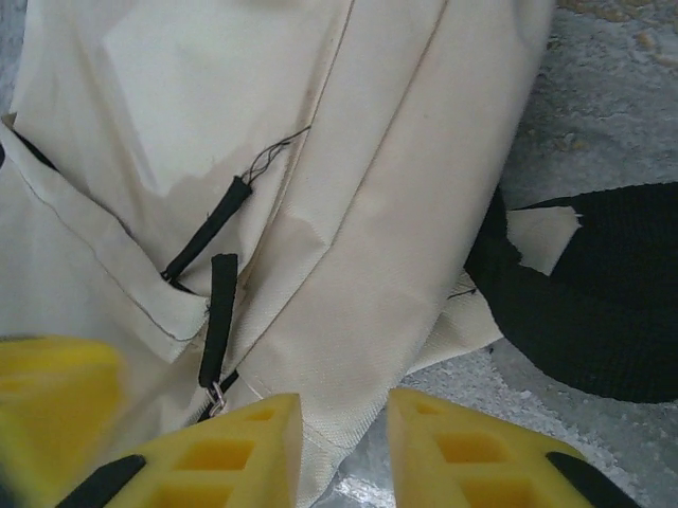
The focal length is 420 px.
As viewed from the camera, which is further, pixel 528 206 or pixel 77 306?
pixel 77 306

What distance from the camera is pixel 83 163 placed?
0.216 metres

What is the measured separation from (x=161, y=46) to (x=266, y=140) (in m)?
0.081

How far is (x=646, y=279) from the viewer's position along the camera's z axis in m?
0.114

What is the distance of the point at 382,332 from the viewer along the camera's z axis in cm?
13.3

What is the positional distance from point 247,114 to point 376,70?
57 mm

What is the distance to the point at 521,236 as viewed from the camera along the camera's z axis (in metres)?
0.133

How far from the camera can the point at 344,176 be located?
14.1 cm

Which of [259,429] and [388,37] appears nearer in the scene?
[259,429]

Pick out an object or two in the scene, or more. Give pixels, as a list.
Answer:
- black strap (593, 295)

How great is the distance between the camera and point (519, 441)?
6.6 centimetres

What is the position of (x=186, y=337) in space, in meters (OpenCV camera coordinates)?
(-0.058, 0.031, 0.155)

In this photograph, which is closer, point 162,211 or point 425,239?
point 425,239

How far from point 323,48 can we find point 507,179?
0.080 metres

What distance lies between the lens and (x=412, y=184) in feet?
0.425

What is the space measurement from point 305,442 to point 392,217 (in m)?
0.082

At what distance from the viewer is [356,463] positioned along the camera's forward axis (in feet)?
0.569

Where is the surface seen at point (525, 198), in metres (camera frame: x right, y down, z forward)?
(0.064, -0.019, 0.143)
